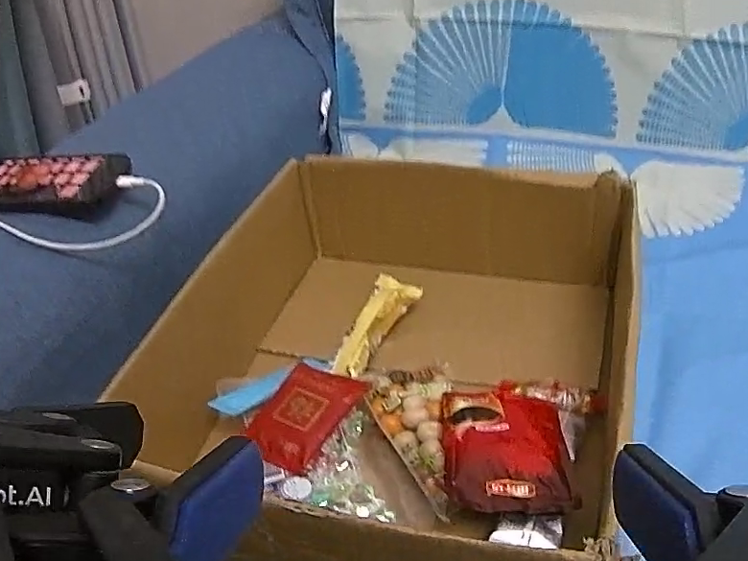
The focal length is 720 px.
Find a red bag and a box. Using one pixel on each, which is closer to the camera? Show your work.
Red bag: at (507, 456), depth ≈ 40.6 cm
Box: at (349, 532), depth ≈ 30.2 cm
Depths: 30.2 < 40.6
Answer: box
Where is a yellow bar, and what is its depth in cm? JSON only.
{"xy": [378, 316], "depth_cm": 53.3}
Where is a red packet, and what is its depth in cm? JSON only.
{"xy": [303, 415], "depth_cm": 44.5}
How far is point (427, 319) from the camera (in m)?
0.572
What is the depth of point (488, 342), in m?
0.545
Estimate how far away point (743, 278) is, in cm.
61.9
